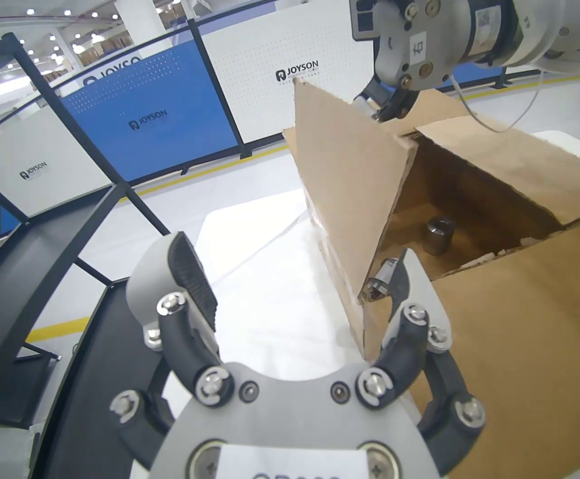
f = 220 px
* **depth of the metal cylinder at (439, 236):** 32.0 centimeters
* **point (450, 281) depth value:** 16.0 centimeters
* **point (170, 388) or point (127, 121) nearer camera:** Point (170, 388)
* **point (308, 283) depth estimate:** 38.0 centimeters
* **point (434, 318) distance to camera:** 8.6 centimeters
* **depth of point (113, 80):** 171.4 centimeters
